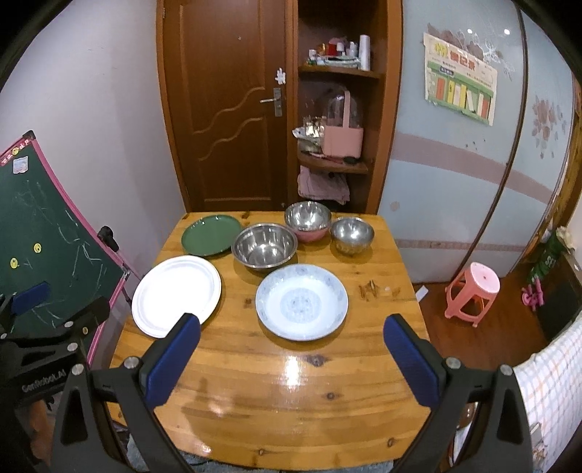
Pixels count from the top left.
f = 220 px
far object the surface at (203, 119) vs the surface at (378, 143): The surface at (203, 119).
estimated depth of the surface at (347, 177): 1.214 meters.
the surface at (281, 107) depth estimate: 1.183 meters.
